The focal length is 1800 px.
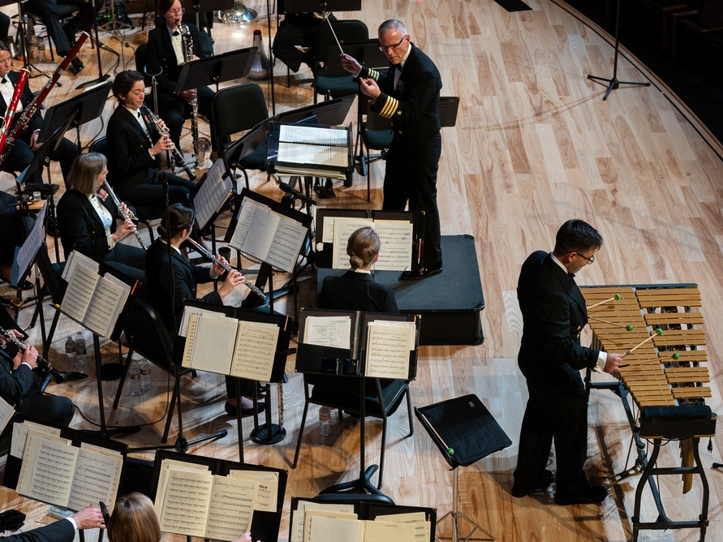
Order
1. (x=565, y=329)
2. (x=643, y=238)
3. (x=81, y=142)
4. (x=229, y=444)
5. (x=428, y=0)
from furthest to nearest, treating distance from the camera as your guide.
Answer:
(x=428, y=0)
(x=81, y=142)
(x=643, y=238)
(x=229, y=444)
(x=565, y=329)

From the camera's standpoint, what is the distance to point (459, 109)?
1621cm

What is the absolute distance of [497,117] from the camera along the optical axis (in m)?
16.0

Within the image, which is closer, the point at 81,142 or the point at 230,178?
the point at 230,178

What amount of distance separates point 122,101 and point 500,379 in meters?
3.46

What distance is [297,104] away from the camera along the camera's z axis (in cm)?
1663

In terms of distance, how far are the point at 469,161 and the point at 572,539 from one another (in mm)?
6535

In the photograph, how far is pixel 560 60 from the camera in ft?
58.4

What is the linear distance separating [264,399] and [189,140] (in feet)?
18.7

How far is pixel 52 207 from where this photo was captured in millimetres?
10508

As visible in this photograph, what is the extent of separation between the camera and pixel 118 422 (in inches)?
398

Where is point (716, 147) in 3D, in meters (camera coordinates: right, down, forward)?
(2.94, -1.03, 14.91)

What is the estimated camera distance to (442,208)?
44.9ft

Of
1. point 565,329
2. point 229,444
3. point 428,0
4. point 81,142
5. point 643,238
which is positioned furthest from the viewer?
point 428,0

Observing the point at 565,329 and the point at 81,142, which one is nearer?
the point at 565,329

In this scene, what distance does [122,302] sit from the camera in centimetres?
860

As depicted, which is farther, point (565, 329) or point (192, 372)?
point (192, 372)

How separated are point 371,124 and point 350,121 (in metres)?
3.02

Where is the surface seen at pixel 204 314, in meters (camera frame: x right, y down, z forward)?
(-0.72, 0.20, 8.26)

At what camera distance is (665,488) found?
9.25 metres

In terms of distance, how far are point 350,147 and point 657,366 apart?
328 cm

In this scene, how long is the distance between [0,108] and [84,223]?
282cm

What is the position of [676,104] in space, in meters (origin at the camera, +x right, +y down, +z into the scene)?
(2.84, -1.50, 16.18)
